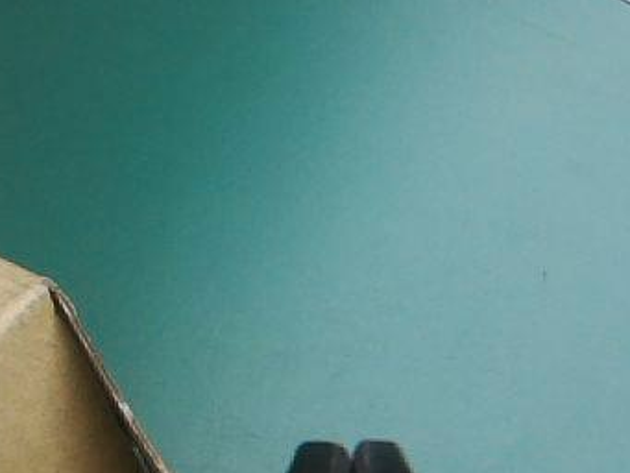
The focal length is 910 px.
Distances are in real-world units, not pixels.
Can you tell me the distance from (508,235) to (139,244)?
0.631 ft

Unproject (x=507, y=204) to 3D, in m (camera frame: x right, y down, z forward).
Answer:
(0.104, -0.017, 0.493)

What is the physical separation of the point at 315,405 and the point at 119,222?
0.137m

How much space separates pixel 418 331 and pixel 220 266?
0.104 m

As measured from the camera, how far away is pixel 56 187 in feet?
1.551

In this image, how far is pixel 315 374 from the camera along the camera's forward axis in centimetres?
43.4

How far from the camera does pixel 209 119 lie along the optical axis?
0.502m

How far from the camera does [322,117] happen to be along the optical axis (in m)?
0.510

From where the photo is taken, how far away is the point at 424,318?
454mm

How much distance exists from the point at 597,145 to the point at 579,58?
6.3 centimetres

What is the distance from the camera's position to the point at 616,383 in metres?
0.445

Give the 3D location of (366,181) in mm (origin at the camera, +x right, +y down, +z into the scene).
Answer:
(28, -29, 491)

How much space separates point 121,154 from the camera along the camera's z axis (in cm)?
48.7

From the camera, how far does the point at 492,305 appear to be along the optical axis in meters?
0.460

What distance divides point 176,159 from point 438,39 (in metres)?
0.176

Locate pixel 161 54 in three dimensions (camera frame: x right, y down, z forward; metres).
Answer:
(-0.086, -0.102, 0.521)

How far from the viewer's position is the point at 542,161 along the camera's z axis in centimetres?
50.9

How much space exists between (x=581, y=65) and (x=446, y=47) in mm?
82
